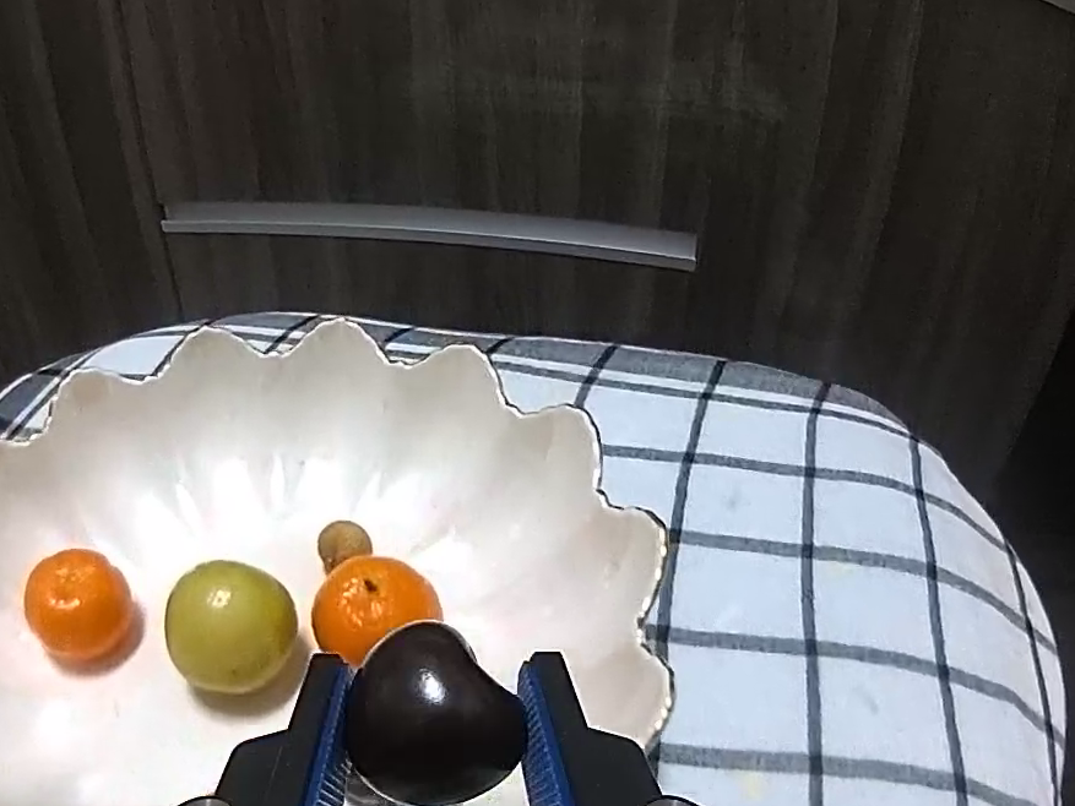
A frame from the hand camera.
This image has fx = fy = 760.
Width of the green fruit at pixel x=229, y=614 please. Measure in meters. about 0.046 m
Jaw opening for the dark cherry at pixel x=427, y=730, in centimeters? about 2.7 cm
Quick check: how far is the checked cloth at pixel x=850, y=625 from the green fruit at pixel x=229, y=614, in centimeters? about 24.1 cm
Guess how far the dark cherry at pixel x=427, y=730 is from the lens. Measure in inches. about 4.0 in
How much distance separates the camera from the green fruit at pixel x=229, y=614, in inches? about 9.4 in
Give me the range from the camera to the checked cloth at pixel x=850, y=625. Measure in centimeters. about 27.3 cm
